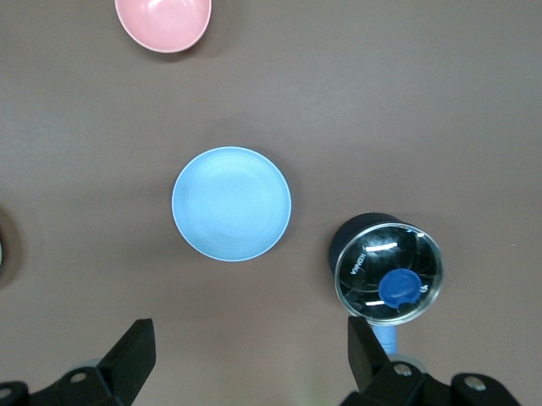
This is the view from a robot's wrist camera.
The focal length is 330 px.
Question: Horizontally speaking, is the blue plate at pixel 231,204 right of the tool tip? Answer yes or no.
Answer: No.

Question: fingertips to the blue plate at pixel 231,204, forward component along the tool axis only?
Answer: About 40.6cm.

